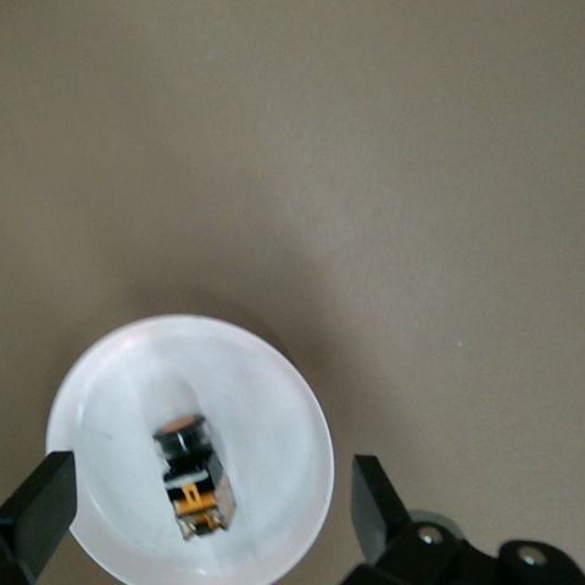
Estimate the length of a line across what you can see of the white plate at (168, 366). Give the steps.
Physical size ≈ 18.5 cm
Edge pixels: (46, 450), (332, 450)
Apparent size = 332 - 46 = 286 px
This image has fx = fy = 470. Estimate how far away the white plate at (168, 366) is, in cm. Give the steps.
Distance = focal length * physical size / apparent size = 470 * 18.5 / 286 = 30.4 cm
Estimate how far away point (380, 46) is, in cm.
28.7
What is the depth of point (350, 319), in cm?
29.6
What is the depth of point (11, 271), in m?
0.322
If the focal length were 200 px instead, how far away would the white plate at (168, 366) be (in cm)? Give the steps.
Distance = focal length * physical size / apparent size = 200 * 18.5 / 286 = 12.9 cm
